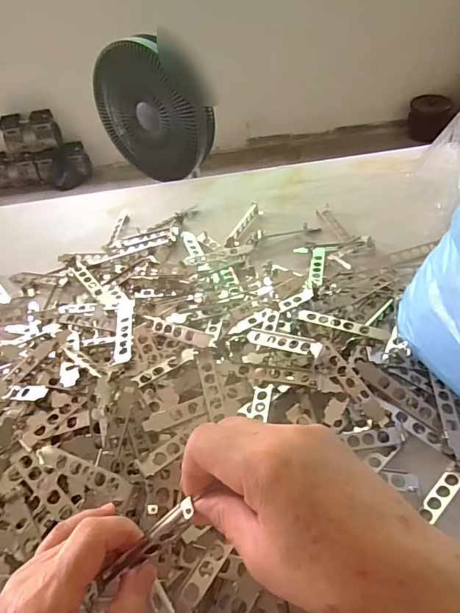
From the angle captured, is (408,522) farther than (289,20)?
No

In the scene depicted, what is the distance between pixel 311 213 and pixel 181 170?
0.433 meters

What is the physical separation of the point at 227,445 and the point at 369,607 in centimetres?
9.1

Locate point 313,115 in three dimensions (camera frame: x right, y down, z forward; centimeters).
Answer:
(47.3, -108.6, 237.9)

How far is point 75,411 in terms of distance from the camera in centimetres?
44.4

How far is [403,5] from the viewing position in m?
2.002

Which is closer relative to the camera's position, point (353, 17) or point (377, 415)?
point (377, 415)

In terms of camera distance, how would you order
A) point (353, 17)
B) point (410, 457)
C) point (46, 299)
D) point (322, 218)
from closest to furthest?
point (410, 457) → point (46, 299) → point (322, 218) → point (353, 17)

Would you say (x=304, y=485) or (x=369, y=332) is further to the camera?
(x=369, y=332)

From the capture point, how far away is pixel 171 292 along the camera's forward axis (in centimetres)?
60.5

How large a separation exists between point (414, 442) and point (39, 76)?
8.001ft

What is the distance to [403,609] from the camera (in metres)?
0.178

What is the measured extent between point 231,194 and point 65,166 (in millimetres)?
1763

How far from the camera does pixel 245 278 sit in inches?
24.19

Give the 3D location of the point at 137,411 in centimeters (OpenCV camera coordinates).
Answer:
(-9.4, 10.7, 42.7)

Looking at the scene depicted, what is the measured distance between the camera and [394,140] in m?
2.329

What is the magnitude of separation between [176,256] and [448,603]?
57.6 centimetres

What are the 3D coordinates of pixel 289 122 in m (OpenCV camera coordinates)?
(0.342, -1.052, 2.397)

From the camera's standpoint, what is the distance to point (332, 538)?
0.185 metres

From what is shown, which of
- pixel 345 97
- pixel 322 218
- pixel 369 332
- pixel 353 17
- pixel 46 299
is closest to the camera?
pixel 369 332

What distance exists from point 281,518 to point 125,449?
25.9cm

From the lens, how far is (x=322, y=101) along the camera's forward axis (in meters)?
2.330

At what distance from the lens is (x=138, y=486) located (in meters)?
0.372
